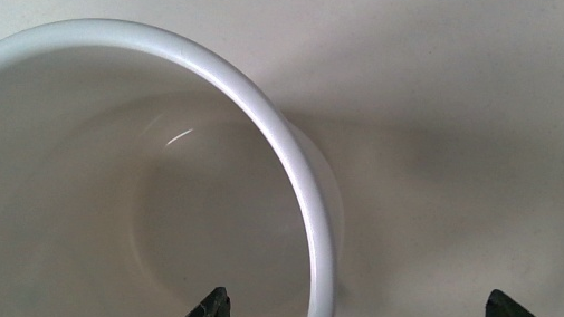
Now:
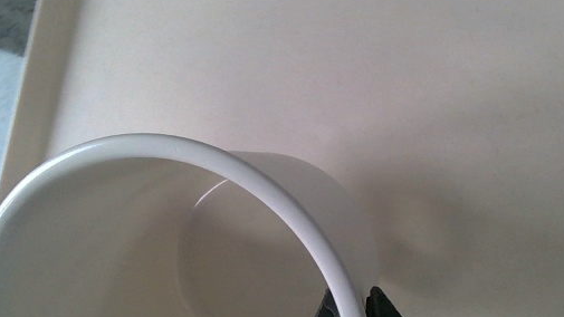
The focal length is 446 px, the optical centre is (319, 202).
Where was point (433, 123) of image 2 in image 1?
[343, 69]
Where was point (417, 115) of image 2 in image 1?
[323, 62]
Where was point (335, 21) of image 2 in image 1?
out of view
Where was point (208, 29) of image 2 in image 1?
out of view
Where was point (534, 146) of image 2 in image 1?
[459, 81]
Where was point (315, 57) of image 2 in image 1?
[199, 11]
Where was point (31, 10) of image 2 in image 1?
out of view
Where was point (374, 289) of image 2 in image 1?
on the gripper
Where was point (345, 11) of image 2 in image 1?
out of view
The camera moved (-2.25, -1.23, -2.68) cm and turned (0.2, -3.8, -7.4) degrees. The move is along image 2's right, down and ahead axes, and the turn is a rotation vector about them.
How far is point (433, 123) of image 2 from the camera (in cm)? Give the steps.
In image 1: (343, 69)
Lens distortion: small
With the camera's turn undone = (343, 69) rotated by (-0.2, 3.8, 7.4) degrees = (390, 76)
Parallax in y = 76 - 123 = -47 px
Pixels from centre = 76 - 202 = -126 px
Depth = (focal length * move down - pixels from centre * move ahead) / parallax = (446 * (-1.23) - (-126) * (-2.68)) / (-47) = (-548.58 - 337.68) / (-47) = -886.26 / (-47) = 18.9 cm
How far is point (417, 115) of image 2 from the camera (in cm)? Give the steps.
In image 1: (323, 62)
Lens distortion: small
With the camera's turn undone = (323, 62) rotated by (-0.2, 3.8, 7.4) degrees = (371, 67)
Parallax in y = 67 - 115 = -48 px
Pixels from centre = 67 - 202 = -135 px
Depth = (focal length * move down - pixels from centre * move ahead) / parallax = (446 * (-1.23) - (-135) * (-2.68)) / (-48) = (-548.58 - 361.8) / (-48) = -910.38 / (-48) = 19.0 cm
